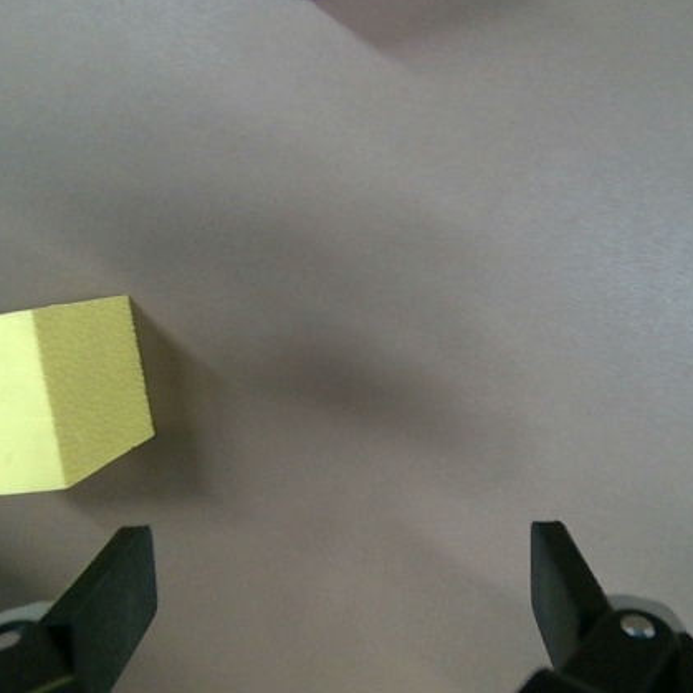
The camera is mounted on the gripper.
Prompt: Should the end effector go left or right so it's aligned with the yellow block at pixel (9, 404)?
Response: Left

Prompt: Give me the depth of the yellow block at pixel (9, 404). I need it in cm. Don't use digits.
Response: Twenty-one centimetres

